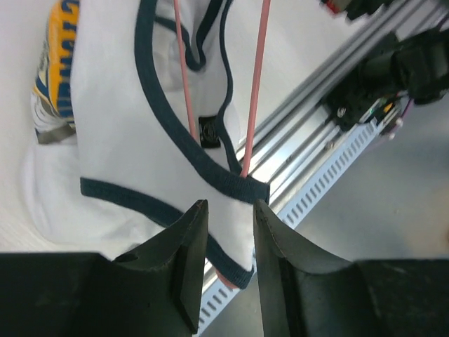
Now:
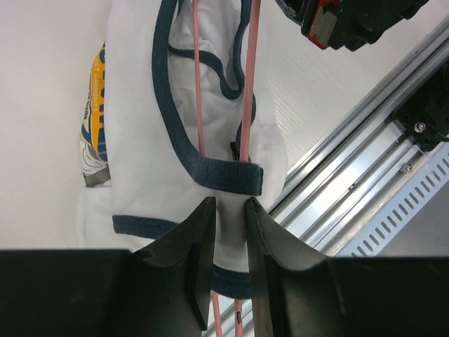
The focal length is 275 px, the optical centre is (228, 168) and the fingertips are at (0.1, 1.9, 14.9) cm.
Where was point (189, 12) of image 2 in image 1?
out of view
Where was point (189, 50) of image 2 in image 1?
[158, 15]
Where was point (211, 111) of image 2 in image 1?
[175, 80]
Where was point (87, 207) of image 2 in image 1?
[39, 166]
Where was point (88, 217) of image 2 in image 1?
[41, 176]
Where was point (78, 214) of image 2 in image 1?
[26, 174]
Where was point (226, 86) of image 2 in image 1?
[191, 57]
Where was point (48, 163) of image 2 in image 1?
out of view
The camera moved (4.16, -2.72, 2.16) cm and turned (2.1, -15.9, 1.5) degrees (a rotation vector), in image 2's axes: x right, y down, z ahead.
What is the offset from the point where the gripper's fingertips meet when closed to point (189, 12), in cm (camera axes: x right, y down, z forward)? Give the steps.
In image 1: out of view, so can't triangulate
Depth by eye ≈ 25.4 cm
Right of the camera ≈ -3.6 cm
Down from the camera ≈ -14.6 cm
Offset = (right, down, depth) - fingertips = (-3.6, -14.6, 25.4) - (0.1, 1.9, 14.9) = (-3.7, -16.5, 10.5) cm
Between the fingers? no
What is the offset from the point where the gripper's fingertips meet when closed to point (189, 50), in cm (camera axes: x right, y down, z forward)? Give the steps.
In image 1: (158, 15)
Lens distortion: small
Without the rotation = (158, 15) rotated by (-2.1, 15.9, -1.5) degrees = (233, 33)
Disparity in x = 233 - 189 = 44 px
Pixels from centre = 233 - 228 = 5 px
Depth = (focal length * move right - pixels from centre * move ahead) / disparity = (275 * 4.16 - 5 * 2.16) / 44 = (1144 - 10.8) / 44 = 1133.2 / 44 = 25.8 cm
Right of the camera = (x - centre x) * depth / focal length = (189 - 228) * 25.8 / 275 = -3.7 cm
Down from the camera = (y - centre y) * depth / focal length = (50 - 168) * 25.8 / 275 = -11.1 cm
Offset = (right, down, depth) - fingertips = (-3.7, -11.1, 25.8) - (0.1, 1.9, 14.9) = (-3.8, -13.0, 10.9) cm
Between the fingers? no
